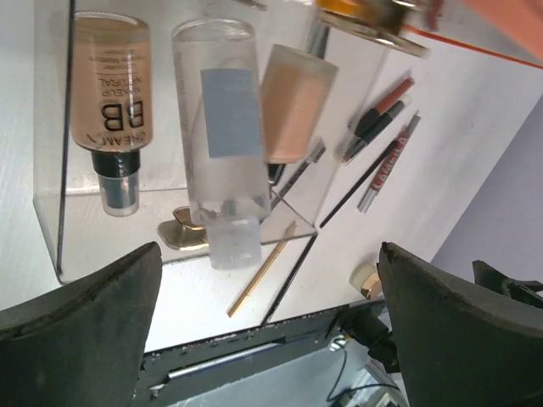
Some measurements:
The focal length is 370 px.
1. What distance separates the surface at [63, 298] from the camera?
88 millimetres or so.
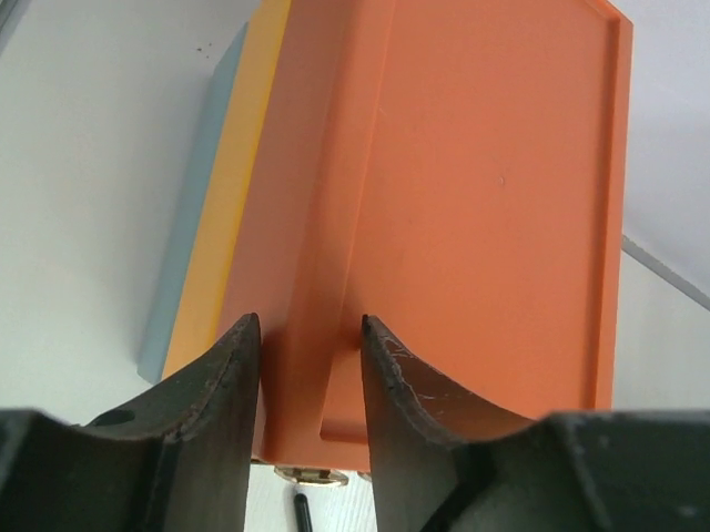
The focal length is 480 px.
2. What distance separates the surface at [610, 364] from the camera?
220 millimetres or so.
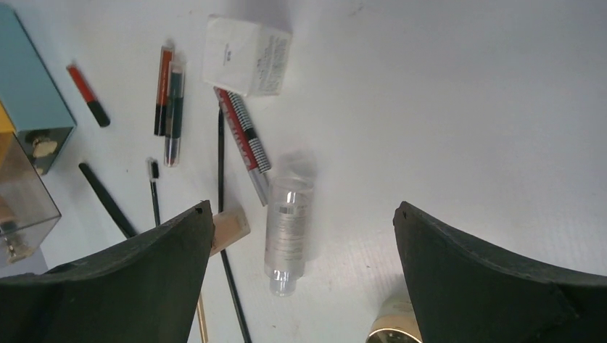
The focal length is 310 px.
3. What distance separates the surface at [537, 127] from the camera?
200 millimetres or so.
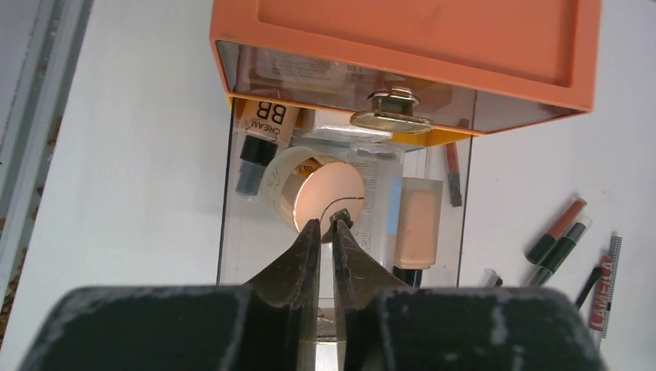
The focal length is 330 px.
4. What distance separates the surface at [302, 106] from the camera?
188 millimetres or so.
